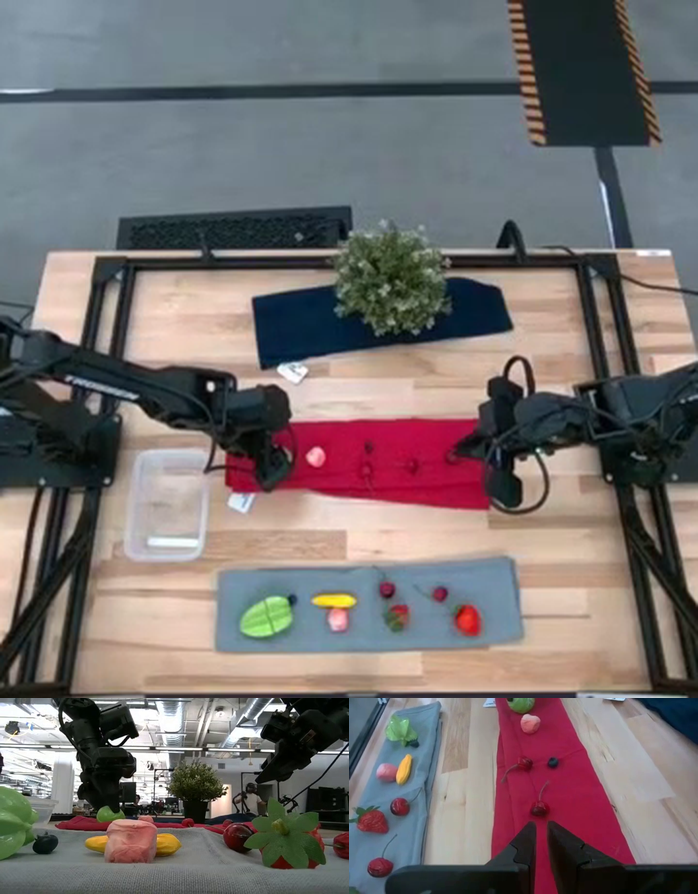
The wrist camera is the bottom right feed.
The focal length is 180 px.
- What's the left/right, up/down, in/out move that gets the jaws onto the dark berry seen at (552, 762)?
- 2.9 cm to the right, 1.4 cm up and 15.3 cm forward.
